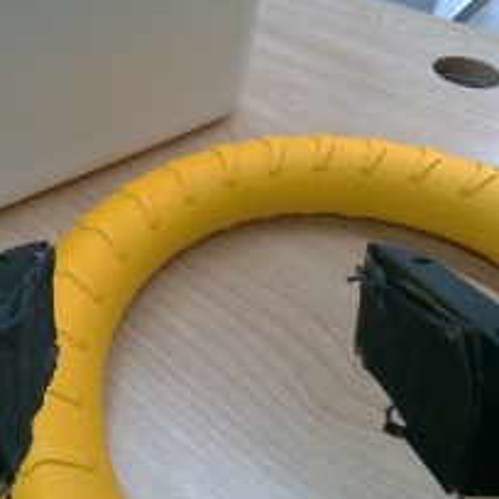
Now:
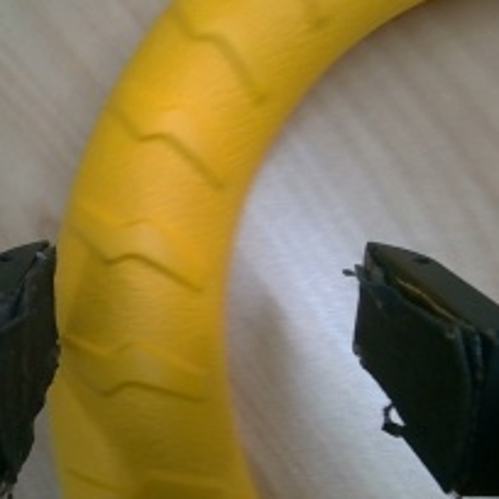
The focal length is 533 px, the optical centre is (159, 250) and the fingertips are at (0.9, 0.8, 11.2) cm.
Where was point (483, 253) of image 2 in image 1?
[270, 371]
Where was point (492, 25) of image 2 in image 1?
[238, 253]
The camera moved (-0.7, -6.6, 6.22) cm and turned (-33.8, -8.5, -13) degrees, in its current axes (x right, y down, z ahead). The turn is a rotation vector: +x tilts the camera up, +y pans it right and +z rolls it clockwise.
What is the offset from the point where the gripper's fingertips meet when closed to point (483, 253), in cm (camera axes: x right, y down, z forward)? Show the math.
In image 1: (270, 371)
Lens distortion: small
Without the rotation = (270, 371) rotated by (33.8, 8.5, 13) degrees = (367, 81)
Shift in y = 81 - 253 = -172 px
Pixels from centre = 81 - 250 = -169 px
Depth = (focal length · move down - pixels from centre · move ahead) / shift = (533 · (-6.6) - (-169) · 6.22) / (-172) = (-3517.8 - (-1051.18)) / (-172) = -2466.62 / (-172) = 14.3 cm
Right of the camera = (x - centre x) · depth / focal length = (483 - 159) · 14.3 / 533 = 8.7 cm
Down from the camera = (y - centre y) · depth / focal length = (253 - 250) · 14.3 / 533 = 0.1 cm
Offset = (right, down, depth) - fingertips = (8.7, 0.1, 14.3) - (0.9, 0.8, 11.2) = (7.8, -0.7, 3.1) cm
Between the fingers? no
